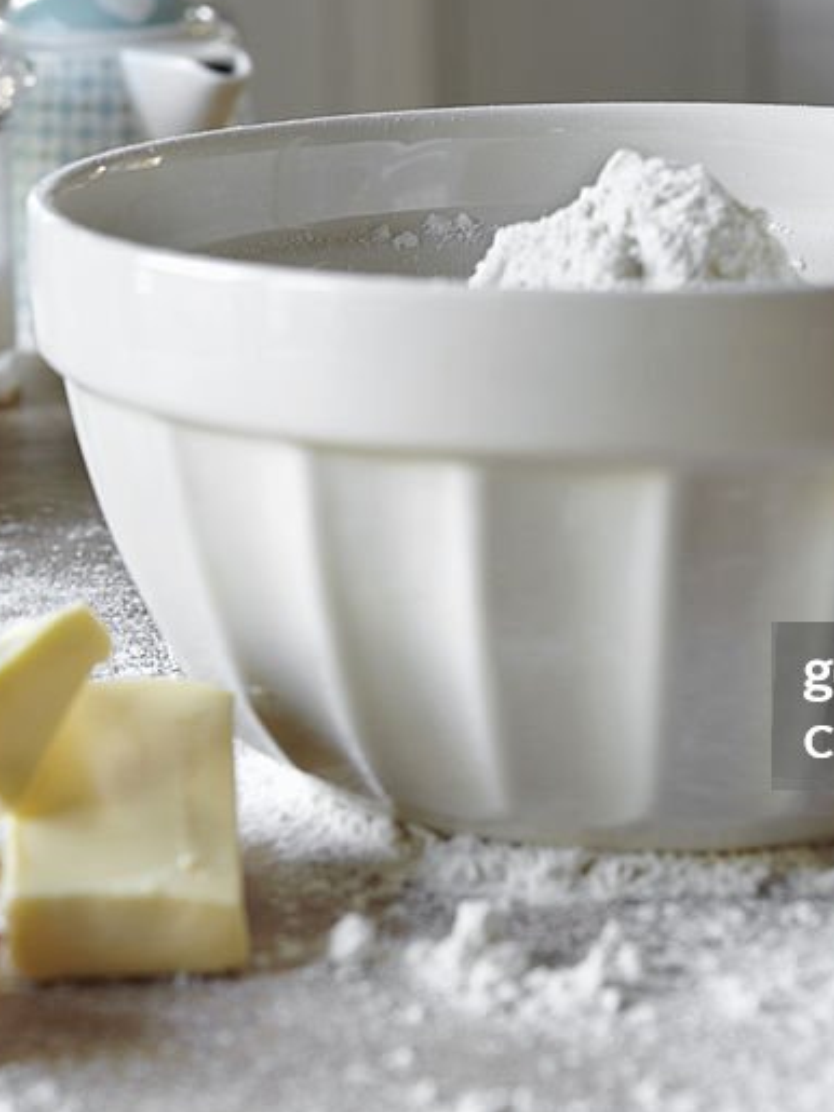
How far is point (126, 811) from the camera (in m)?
0.553
